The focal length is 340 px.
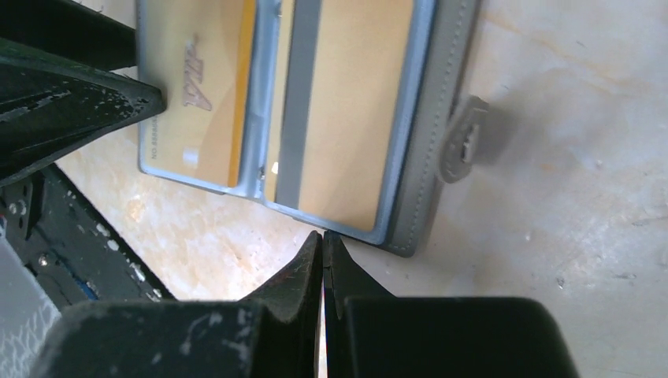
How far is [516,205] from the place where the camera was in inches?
4.63

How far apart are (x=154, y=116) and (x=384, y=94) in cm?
12.2

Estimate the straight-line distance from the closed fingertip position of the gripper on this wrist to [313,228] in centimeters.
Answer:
1.4

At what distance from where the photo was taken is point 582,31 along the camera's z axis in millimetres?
101

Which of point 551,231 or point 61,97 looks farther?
point 61,97

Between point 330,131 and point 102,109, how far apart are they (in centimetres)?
10.3

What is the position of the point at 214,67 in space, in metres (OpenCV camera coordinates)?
(-0.054, -0.056, 0.153)

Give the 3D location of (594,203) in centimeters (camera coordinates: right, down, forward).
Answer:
(8.2, 0.4, 10.7)

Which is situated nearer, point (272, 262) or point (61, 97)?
point (61, 97)

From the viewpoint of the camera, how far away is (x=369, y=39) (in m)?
0.12

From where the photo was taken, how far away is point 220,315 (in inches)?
1.30

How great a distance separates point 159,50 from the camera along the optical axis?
0.16 m

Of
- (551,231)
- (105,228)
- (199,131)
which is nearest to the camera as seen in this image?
(551,231)

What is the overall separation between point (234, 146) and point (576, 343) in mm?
155

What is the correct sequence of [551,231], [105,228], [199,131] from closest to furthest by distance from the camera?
1. [551,231]
2. [199,131]
3. [105,228]

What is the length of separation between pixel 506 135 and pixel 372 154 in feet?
0.15

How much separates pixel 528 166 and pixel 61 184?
32.8 centimetres

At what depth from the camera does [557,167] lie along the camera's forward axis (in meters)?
0.11

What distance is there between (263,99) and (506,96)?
3.87 inches

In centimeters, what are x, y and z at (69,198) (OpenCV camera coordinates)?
(-21.2, 0.6, 26.9)

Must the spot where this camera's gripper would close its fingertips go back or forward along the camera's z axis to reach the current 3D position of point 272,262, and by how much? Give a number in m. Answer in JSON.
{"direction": "forward", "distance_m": 0.029}

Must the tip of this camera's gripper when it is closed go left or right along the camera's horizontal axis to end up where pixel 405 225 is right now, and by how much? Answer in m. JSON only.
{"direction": "right", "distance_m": 0.032}

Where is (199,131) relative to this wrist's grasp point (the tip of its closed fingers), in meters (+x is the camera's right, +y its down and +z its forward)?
(-0.061, -0.049, 0.015)

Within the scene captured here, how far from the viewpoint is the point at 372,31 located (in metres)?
0.12

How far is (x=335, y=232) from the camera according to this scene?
0.14 metres

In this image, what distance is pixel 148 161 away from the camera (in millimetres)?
185

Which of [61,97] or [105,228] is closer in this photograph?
[61,97]
